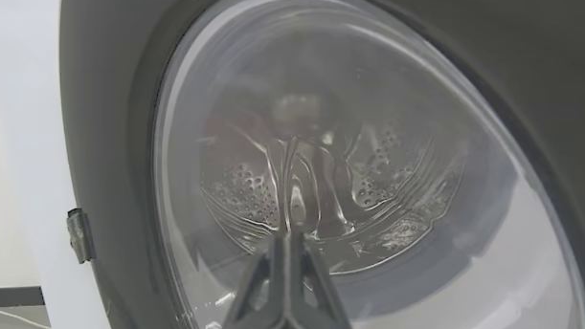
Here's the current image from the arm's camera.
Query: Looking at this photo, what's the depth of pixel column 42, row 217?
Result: 0.429 metres
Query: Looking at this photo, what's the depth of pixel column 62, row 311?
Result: 0.459 metres
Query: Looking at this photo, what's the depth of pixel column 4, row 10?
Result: 0.382 metres
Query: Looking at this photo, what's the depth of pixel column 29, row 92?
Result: 0.400 metres
